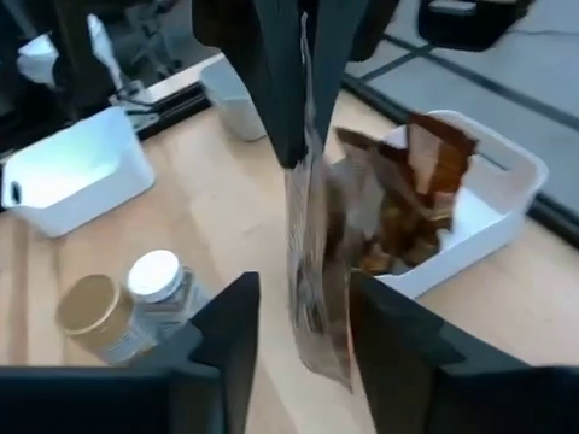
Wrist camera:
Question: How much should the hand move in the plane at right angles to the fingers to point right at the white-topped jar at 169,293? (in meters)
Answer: Shift 0.090 metres to the left and 0.115 metres down.

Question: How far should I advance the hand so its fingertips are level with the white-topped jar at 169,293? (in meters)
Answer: Roughly 0.183 metres.

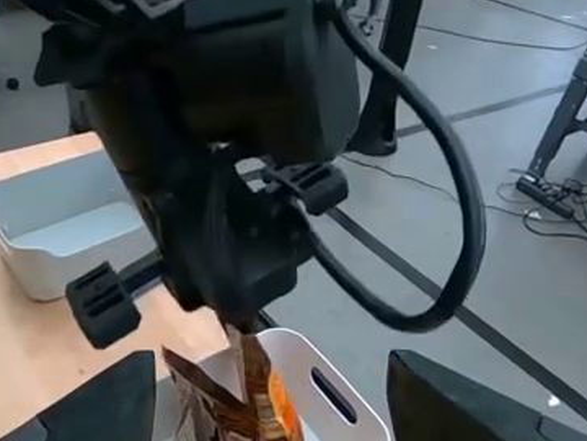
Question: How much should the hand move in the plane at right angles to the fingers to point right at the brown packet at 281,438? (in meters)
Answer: Shift 0.032 metres to the right and 0.182 metres down.

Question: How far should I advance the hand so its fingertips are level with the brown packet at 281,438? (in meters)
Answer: Roughly 0.216 metres.

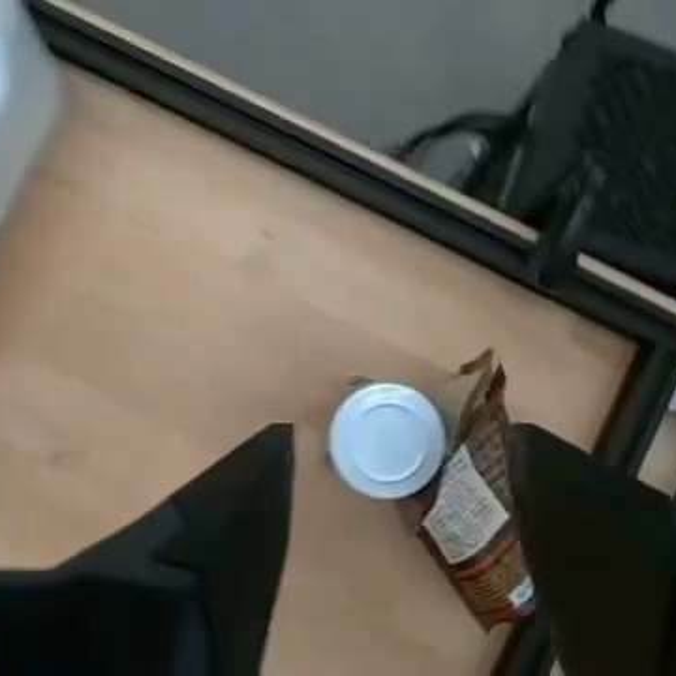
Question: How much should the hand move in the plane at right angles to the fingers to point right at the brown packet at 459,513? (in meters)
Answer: Shift 0.046 metres to the right and 0.125 metres down.

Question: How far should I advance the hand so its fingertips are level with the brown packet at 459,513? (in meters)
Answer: Roughly 0.149 metres.

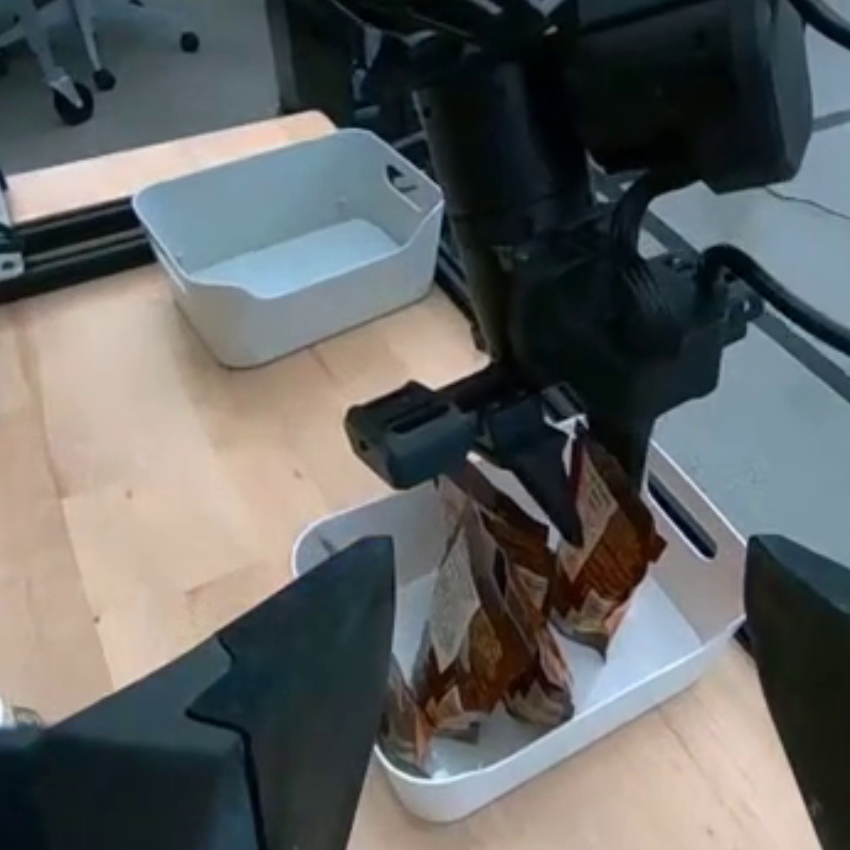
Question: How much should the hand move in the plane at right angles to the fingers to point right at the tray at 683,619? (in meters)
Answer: Shift 0.094 metres to the right and 0.196 metres down.

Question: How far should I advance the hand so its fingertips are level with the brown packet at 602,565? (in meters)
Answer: Roughly 0.227 metres.

